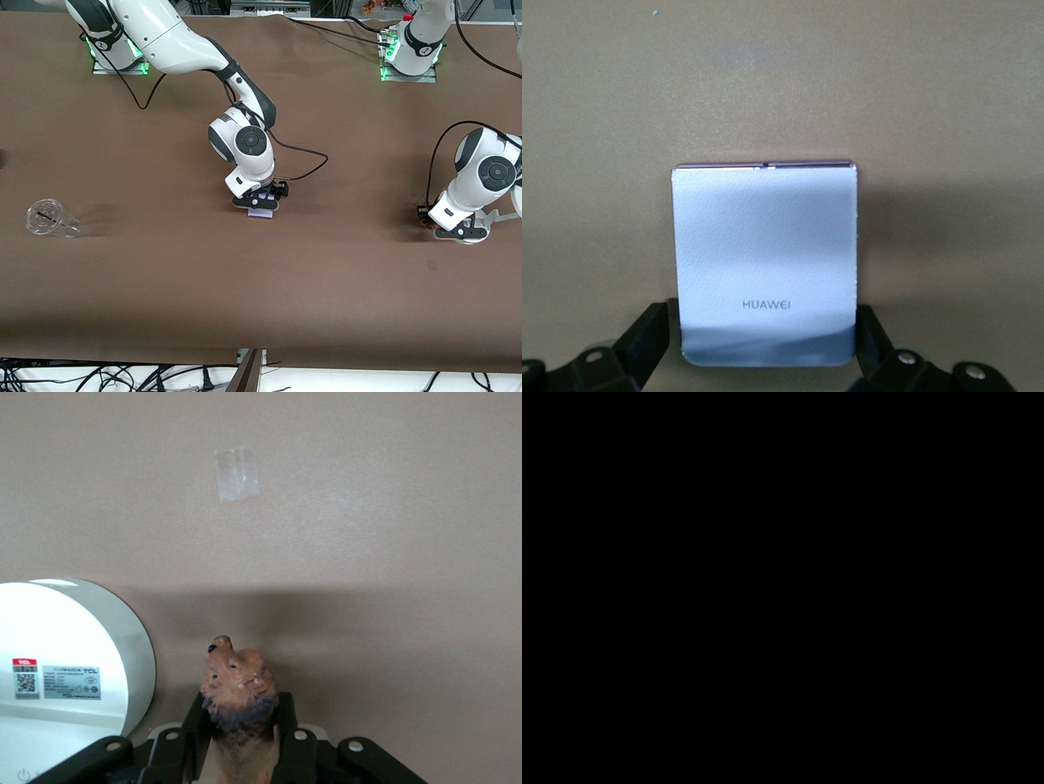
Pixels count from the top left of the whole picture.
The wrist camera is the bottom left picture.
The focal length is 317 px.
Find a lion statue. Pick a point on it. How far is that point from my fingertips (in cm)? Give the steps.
Where the fingertips would meet: at (243, 710), depth ~ 16.4 cm
Lion statue: at (237, 698), depth ~ 13.0 cm
Ahead = object depth - fingertip depth = 13.0 - 16.4 = -3.4 cm
Right of the fingertips ~ 0.0 cm
Down from the fingertips ~ -1.8 cm
Total distance = sqrt(ahead**2 + right**2 + down**2) = sqrt((-3.4)**2 + 0.0**2 + (-1.8)**2) = 3.8 cm
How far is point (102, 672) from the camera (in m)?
0.175
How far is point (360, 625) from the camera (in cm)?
19.0
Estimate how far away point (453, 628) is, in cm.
18.7
